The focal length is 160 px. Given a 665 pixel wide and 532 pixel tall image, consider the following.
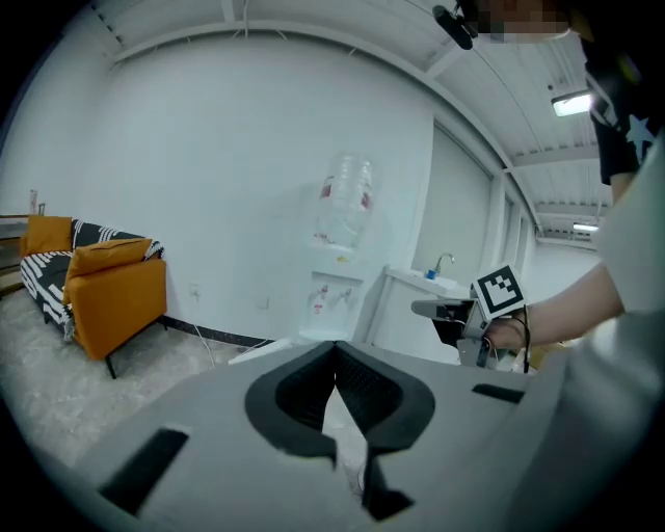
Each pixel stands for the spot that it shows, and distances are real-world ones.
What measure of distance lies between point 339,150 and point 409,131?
73.6cm

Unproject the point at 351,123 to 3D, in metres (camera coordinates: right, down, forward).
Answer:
(0.129, -1.053, 0.923)

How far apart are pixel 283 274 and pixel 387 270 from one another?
0.753m

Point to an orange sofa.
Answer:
[114, 291]

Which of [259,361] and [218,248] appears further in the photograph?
[218,248]

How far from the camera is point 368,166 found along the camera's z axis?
0.673 metres

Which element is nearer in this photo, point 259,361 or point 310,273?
point 259,361

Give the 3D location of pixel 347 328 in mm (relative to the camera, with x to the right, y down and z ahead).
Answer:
(66, 315, 740)

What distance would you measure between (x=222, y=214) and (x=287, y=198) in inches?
16.59

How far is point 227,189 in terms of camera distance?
81.5cm

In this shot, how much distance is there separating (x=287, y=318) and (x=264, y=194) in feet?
2.756

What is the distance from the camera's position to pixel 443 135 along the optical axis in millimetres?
1311

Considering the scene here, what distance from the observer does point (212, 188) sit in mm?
787

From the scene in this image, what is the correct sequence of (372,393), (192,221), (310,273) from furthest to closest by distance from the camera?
(192,221) > (310,273) > (372,393)

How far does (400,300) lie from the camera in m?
1.005

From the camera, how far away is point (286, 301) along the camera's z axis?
1029 millimetres

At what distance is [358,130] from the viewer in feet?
3.107

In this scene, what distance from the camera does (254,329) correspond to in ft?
3.286
